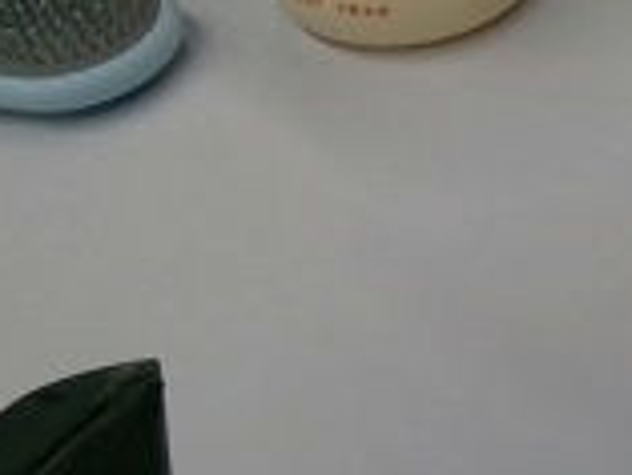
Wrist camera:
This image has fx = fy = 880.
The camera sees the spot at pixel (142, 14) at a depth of three hundred twenty-eight millimetres.
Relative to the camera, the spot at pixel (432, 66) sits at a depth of three hundred one millimetres.
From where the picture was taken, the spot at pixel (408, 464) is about one hundred ninety-six millimetres away.
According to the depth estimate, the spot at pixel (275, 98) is three hundred seven millimetres from the camera.
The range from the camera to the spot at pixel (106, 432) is seventy-eight millimetres.
